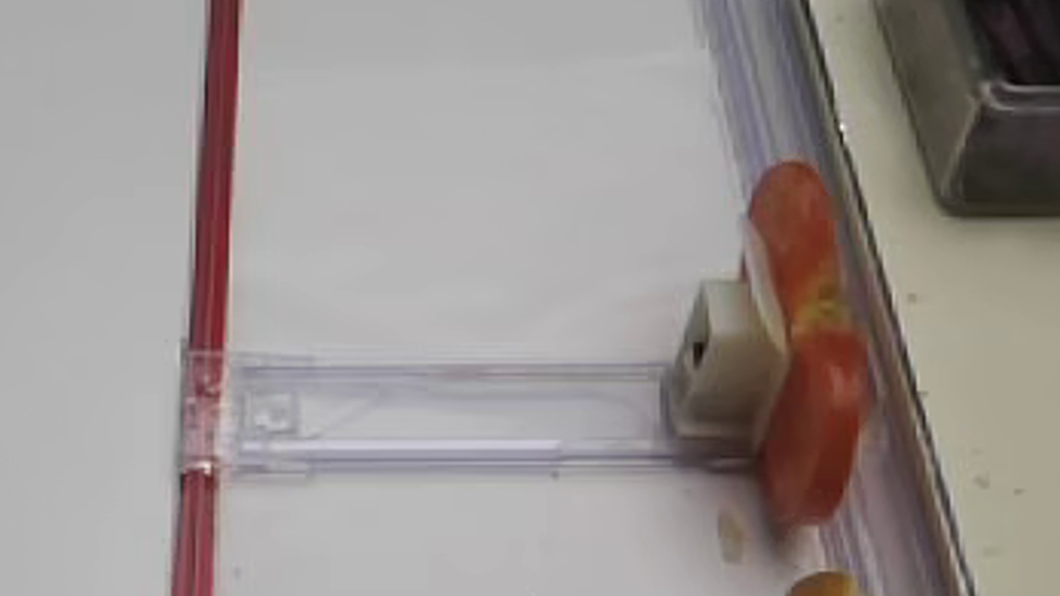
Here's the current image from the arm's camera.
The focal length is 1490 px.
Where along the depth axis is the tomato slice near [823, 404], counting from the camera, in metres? 0.343
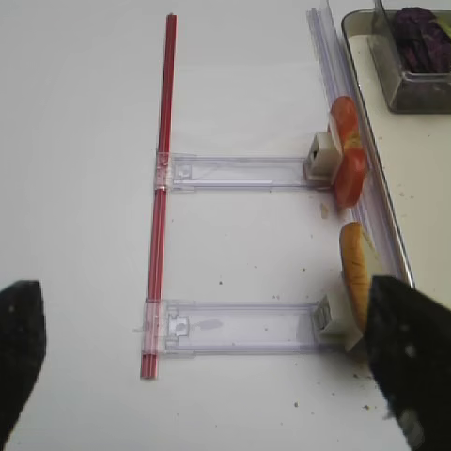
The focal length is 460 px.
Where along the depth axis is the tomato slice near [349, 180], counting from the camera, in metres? 0.347
